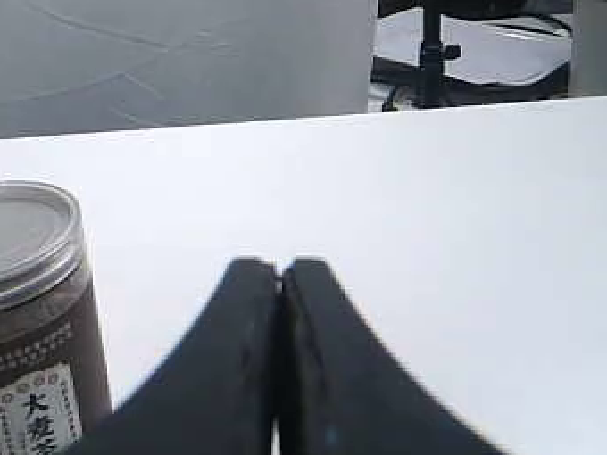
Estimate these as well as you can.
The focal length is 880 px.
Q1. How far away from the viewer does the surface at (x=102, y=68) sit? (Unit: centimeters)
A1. Approx. 105.4 cm.

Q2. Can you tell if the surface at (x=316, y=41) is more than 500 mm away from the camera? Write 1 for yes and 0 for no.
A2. 1

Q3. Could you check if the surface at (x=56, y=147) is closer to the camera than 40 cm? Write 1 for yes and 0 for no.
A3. 0

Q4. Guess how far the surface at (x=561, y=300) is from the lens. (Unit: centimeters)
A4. Approx. 49.2 cm.

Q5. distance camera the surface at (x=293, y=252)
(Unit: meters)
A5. Approx. 0.539 m.

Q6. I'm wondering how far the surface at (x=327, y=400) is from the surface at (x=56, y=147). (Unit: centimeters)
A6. Approx. 63.5 cm.

